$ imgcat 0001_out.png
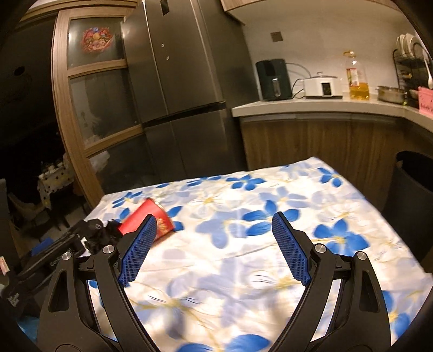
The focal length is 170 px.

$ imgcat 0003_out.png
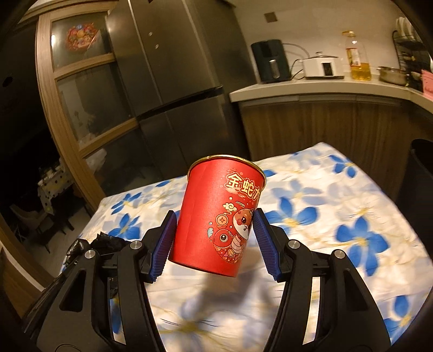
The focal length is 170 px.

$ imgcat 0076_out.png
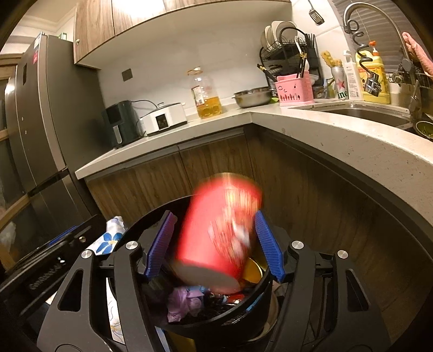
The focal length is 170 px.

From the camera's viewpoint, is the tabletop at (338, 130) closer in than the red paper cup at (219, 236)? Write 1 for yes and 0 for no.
0
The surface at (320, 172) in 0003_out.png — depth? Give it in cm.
roughly 31.8 cm
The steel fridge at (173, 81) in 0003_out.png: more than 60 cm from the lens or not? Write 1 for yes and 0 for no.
1
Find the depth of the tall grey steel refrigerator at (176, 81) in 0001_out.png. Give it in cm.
roughly 81.3 cm
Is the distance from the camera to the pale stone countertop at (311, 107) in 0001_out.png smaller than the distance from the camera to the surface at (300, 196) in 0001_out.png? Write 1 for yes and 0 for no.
0
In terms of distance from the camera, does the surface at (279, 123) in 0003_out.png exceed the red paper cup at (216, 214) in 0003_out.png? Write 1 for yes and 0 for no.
1
